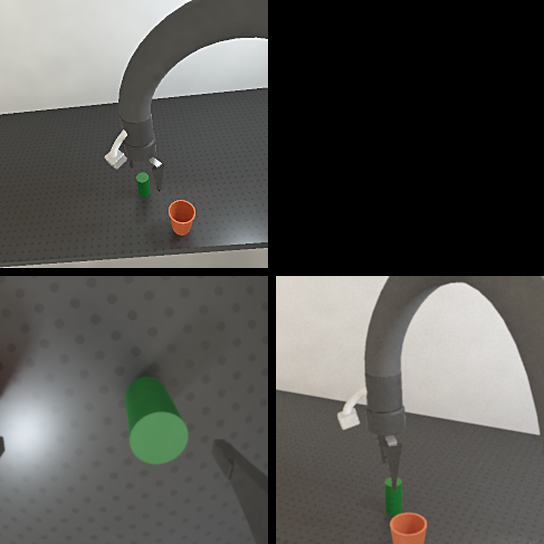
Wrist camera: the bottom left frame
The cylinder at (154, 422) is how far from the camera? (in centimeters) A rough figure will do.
about 17 cm

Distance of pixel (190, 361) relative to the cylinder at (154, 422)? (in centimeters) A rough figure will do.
about 9 cm

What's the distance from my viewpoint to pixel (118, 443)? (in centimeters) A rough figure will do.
about 26 cm

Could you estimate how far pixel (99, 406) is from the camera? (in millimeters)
about 243 mm

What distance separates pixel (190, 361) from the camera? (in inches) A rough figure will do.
about 9 in

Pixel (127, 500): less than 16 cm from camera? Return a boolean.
false

